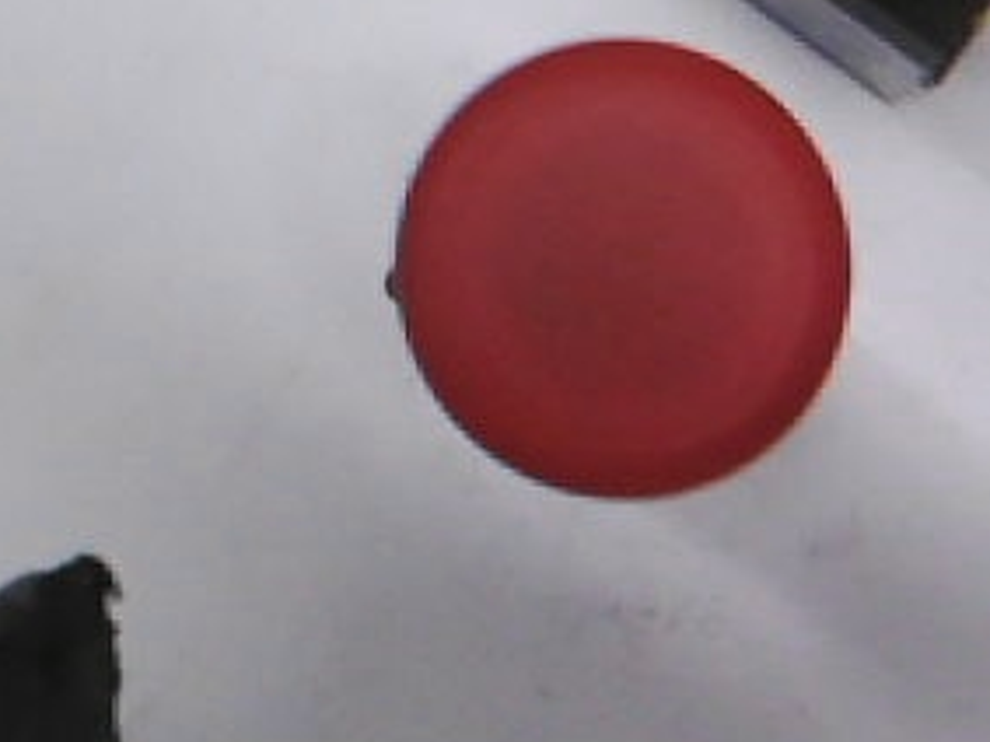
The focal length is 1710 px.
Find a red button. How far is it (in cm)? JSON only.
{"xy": [620, 288], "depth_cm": 14.1}
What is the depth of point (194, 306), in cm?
21.1
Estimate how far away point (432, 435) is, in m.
0.213
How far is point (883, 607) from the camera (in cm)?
21.6
